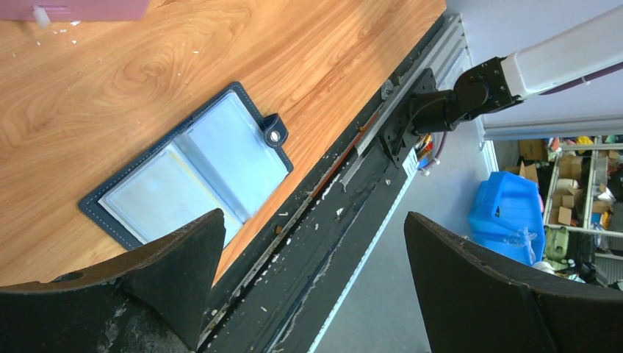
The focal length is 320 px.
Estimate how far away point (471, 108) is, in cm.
42.1
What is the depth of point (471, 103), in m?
0.418
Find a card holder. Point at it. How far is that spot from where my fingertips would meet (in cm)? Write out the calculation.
Where the fingertips would meet: at (314, 217), depth ≈ 14.9 cm
Card holder: at (217, 165), depth ≈ 26.4 cm
Ahead = object depth − fingertip depth = 26.4 − 14.9 = 11.5 cm
Right of the fingertips ≈ -8.2 cm
Down from the fingertips ≈ -2.9 cm
Total distance = √(ahead² + right² + down²) = √(11.5² + (-8.2)² + (-2.9)²) = 14.4 cm
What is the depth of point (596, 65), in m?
0.349
